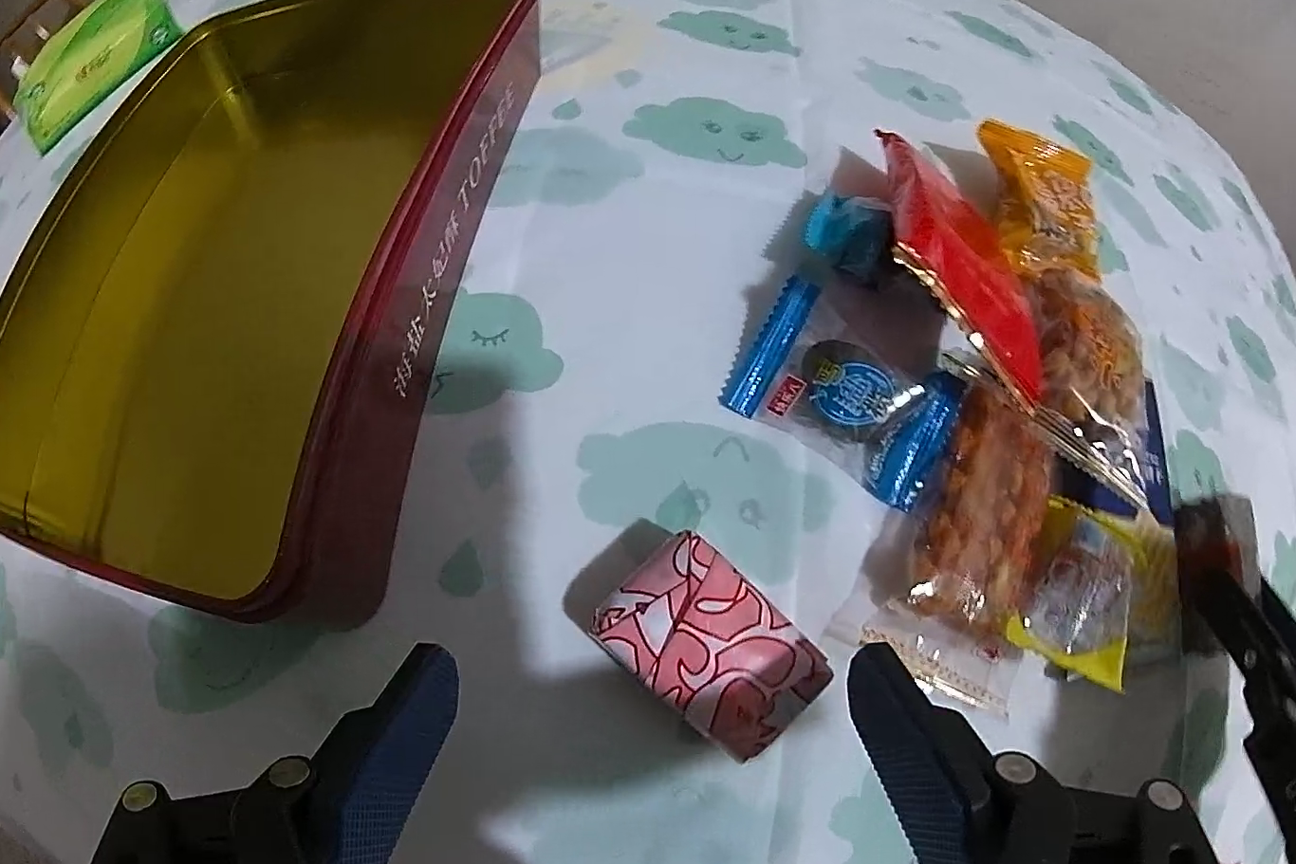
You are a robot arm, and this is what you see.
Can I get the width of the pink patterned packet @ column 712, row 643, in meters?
0.032 meters.

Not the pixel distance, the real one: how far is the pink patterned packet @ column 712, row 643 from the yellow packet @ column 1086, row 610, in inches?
4.2 inches.

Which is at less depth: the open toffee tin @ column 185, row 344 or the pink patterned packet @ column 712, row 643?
The pink patterned packet.

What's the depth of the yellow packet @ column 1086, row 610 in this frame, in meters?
0.125 meters.

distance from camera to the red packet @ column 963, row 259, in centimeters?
12.5 centimeters.

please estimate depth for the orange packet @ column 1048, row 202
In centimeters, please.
17.6 centimeters.

